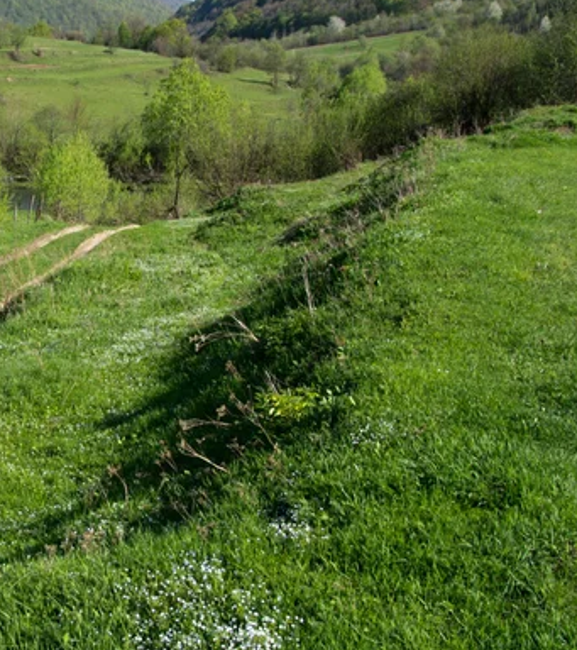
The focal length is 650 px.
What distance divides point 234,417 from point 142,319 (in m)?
10.6

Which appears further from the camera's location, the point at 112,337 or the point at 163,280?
the point at 163,280

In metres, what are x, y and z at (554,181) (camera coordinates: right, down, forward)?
(7.87, -4.24, 19.43)

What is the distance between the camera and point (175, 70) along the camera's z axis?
5653cm

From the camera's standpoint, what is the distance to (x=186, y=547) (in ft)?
16.3

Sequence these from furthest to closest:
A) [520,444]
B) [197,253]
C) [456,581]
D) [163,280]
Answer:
[197,253] > [163,280] > [520,444] > [456,581]

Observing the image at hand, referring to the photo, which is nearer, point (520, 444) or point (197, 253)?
point (520, 444)

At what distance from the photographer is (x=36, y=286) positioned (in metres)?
22.5

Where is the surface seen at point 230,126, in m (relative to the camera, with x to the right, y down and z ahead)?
(-4.90, -16.87, 55.41)

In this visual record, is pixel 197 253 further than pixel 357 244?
Yes

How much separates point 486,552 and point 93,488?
560 centimetres

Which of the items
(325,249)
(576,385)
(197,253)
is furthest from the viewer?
(197,253)

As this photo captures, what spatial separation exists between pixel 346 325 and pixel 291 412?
9.52 ft

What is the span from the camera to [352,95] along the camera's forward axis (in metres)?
59.8

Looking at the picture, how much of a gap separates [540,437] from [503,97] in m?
49.6

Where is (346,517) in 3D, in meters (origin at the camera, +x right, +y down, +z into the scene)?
(0.46, 1.55, 5.21)

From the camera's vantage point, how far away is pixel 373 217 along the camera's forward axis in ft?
53.3

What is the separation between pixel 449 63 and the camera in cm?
5121

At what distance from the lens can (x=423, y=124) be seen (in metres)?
51.9

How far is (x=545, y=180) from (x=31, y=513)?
55.9 feet

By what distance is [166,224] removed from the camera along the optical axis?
3521 cm

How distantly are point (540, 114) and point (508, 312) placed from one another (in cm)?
3074

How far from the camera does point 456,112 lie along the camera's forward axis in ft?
168
